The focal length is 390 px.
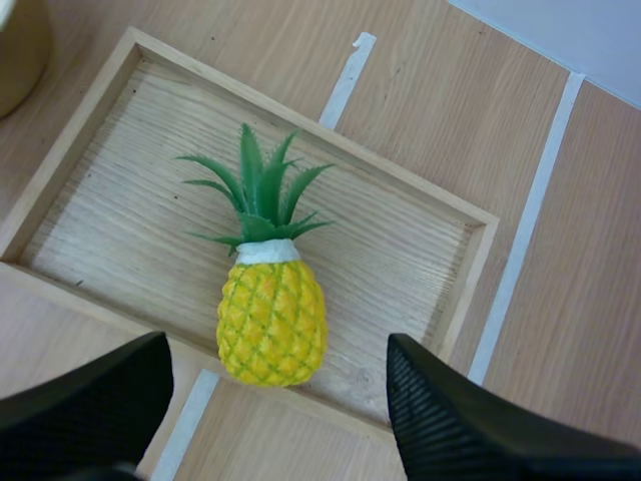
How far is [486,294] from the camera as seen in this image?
0.28 m

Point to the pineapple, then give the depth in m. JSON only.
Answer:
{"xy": [268, 311], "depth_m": 0.185}

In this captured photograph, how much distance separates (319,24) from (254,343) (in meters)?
0.23

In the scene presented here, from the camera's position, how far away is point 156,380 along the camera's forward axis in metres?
0.11

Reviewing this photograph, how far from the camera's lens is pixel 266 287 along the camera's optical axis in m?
0.19

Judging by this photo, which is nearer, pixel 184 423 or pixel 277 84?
pixel 184 423

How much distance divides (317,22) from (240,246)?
0.605 feet

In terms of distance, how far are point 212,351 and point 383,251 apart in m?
0.12

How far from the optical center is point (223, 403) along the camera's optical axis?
0.24 m

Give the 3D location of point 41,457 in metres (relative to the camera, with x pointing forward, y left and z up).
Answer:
(0.065, 0.048, -0.036)

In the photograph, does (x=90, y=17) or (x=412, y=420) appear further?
(x=90, y=17)

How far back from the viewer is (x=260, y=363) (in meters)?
0.18

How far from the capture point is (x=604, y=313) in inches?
11.54

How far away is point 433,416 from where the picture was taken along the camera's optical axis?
0.08m

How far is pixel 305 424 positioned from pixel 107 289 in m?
0.15

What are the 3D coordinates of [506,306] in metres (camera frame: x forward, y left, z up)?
(0.279, -0.132, -0.045)

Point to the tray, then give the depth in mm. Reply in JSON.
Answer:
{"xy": [100, 210], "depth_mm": 230}

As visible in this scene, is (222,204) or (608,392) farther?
(608,392)

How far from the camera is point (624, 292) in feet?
0.98
